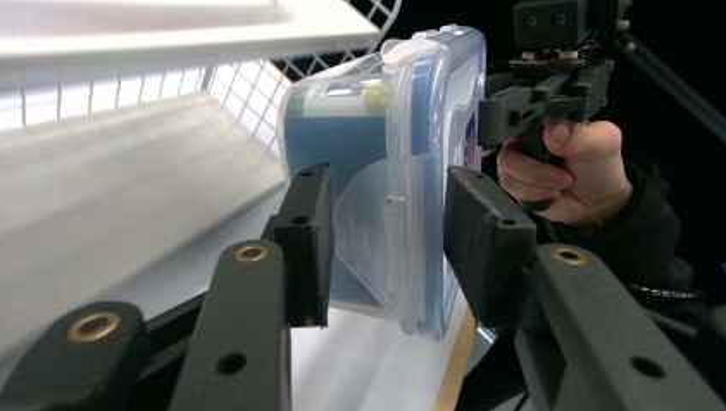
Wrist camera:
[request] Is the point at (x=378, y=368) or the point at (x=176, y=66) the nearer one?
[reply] point at (x=176, y=66)
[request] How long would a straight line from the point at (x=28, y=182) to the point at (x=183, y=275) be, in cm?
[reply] 12.6
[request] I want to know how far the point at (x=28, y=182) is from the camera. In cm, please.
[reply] 27.0
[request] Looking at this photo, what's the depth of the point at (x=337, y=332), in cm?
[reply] 35.1
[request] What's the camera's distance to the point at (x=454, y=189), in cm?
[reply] 10.6
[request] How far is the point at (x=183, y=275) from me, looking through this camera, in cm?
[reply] 30.5
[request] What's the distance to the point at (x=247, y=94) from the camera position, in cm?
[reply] 50.7
